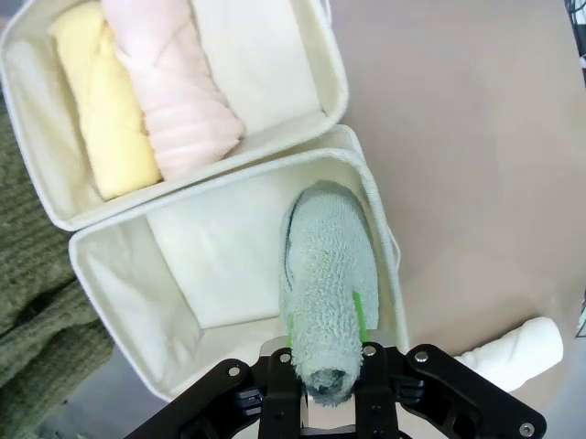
Is the surface at (73,248) at a shallower depth than the surface at (331,314)?
no
Distance of the surface at (126,178) from the lens? Answer in a sentence.
The depth of the surface at (126,178) is 0.299 metres.
How far off is the surface at (228,370) from whoever took this picture? Answer in a sentence.
Seen from the camera, the surface at (228,370) lies at a depth of 0.100 metres.
checking depth order, the surface at (255,295) or the surface at (282,35) nearer the camera? Answer in a sentence.
Of the surface at (255,295) and the surface at (282,35), the one in front from the camera's view is the surface at (282,35).
In this picture, how far from the camera is the surface at (400,14)? Answer in a sentence.
The picture puts the surface at (400,14) at a depth of 0.283 metres.
Kindly provide the distance between the surface at (282,35) and the surface at (331,314). Answer in a sentence.
The direct distance between the surface at (282,35) and the surface at (331,314) works out to 0.291 metres.
What is the distance between the surface at (400,14) and the surface at (255,295), measured point to point? Answer in a sentence.
The surface at (400,14) and the surface at (255,295) are 0.372 metres apart.
